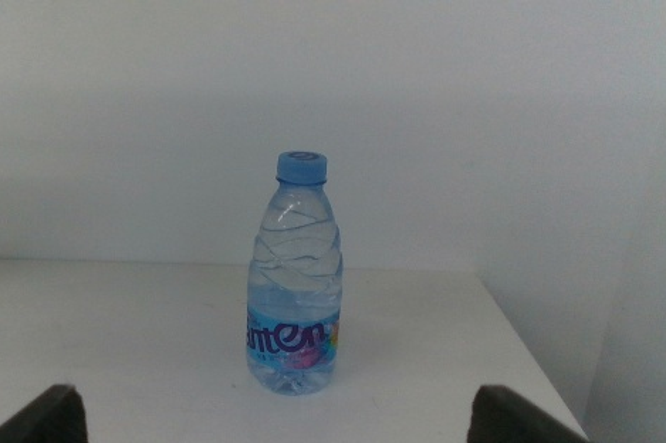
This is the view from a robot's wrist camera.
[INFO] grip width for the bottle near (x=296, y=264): 6.4 centimetres.
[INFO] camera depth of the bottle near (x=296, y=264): 42.8 centimetres.
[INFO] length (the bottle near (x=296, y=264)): 16.9 centimetres.
